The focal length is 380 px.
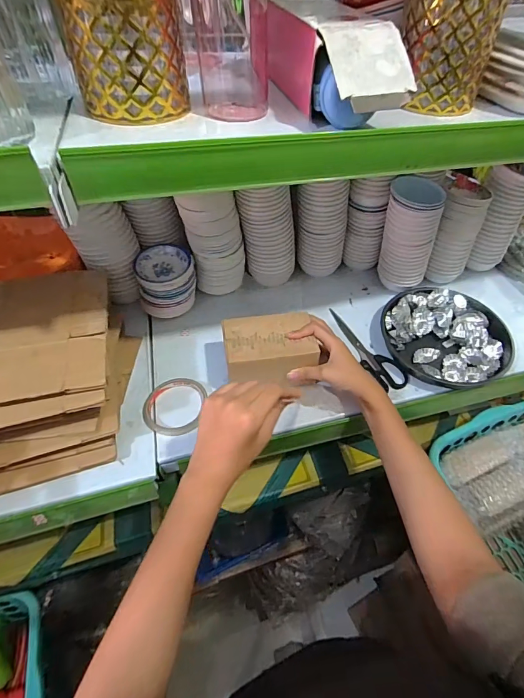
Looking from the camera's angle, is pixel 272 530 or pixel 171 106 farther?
pixel 272 530

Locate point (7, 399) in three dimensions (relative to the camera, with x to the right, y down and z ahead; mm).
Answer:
(-267, 50, 455)

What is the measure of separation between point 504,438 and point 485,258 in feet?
1.134

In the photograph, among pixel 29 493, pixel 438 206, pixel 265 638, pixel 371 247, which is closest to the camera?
pixel 29 493

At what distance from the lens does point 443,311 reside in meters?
0.663

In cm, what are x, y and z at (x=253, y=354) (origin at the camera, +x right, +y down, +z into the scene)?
(-0.6, 0.5, 54.1)

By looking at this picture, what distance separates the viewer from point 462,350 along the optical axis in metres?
0.620

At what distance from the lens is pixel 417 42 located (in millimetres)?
354

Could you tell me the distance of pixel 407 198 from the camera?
57.9 cm

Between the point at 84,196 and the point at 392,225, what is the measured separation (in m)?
0.480

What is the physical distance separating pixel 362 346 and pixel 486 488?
0.291 meters

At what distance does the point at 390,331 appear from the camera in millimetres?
640

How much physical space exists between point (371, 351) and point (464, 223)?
0.286 metres

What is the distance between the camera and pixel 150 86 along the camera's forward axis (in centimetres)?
34.0

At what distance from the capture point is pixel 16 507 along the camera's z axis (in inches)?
20.13

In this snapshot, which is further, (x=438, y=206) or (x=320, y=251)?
(x=320, y=251)

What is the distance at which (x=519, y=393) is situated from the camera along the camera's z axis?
27.53 inches

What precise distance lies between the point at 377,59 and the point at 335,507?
0.819m

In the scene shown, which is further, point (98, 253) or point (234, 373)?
point (98, 253)

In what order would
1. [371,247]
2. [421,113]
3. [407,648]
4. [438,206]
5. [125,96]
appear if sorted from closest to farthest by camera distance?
[125,96], [421,113], [438,206], [371,247], [407,648]

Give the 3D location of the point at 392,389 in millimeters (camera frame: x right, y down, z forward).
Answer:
(206, 60, 580)

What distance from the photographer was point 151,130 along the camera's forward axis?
359 mm

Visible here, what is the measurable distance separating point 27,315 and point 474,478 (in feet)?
2.255
